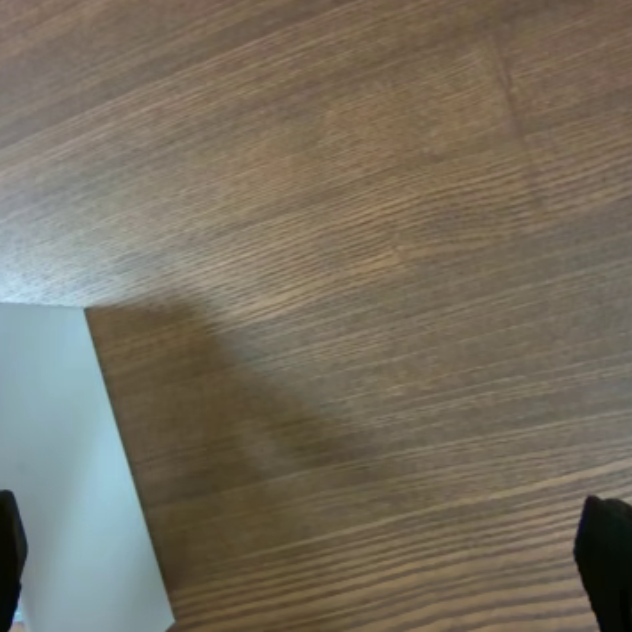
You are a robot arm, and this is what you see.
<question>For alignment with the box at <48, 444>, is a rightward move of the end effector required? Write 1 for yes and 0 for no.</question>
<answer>0</answer>
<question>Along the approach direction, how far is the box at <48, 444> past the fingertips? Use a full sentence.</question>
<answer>Along where the gripper points, the separation between its tips and the box at <48, 444> is 14.6 cm.</answer>
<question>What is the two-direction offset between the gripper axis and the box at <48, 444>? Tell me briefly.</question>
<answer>You'd move 12.5 cm to the left and 9.8 cm down.</answer>
